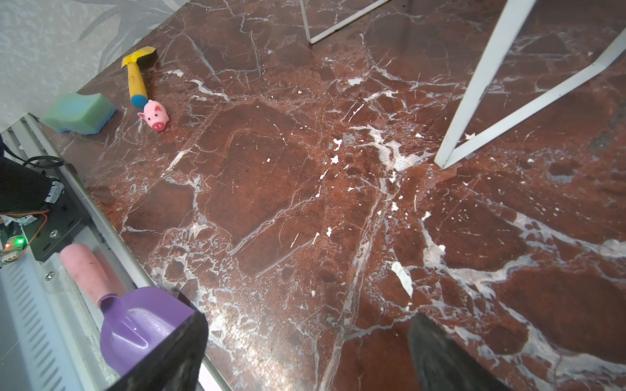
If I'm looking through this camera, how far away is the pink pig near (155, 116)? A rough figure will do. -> That's 34 cm.
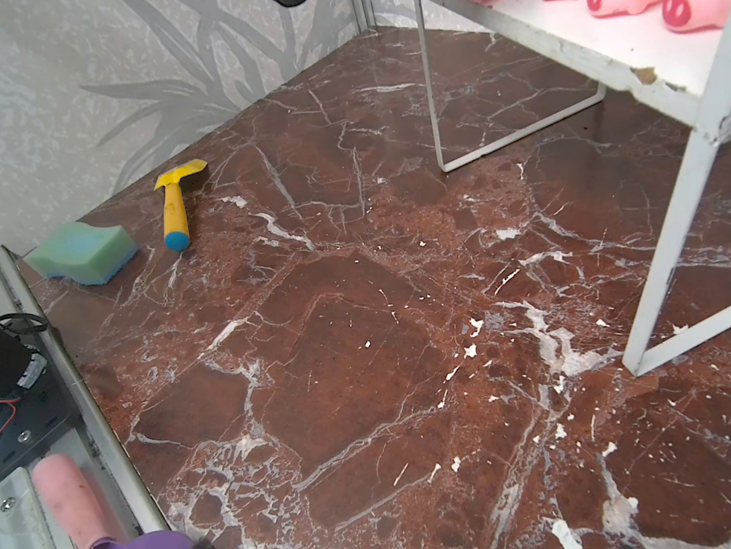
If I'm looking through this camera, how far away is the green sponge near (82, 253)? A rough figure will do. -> That's 46 cm.
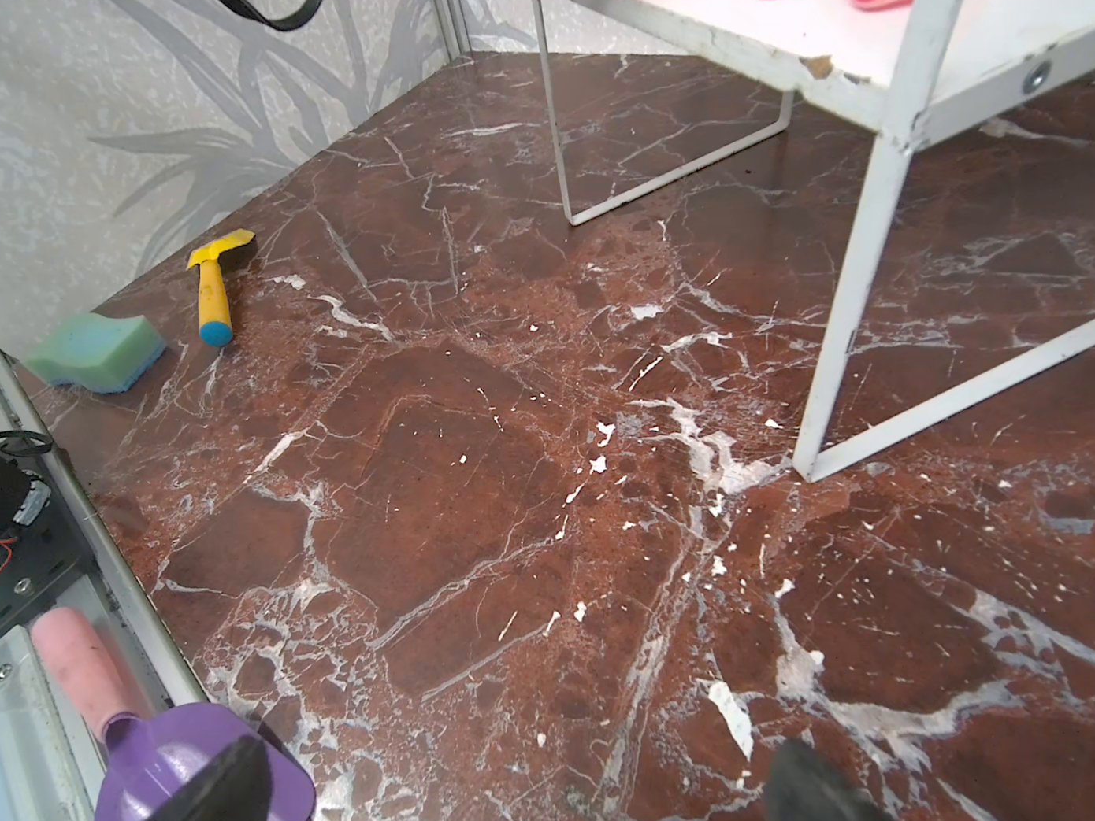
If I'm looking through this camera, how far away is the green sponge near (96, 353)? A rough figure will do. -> That's 46 cm.
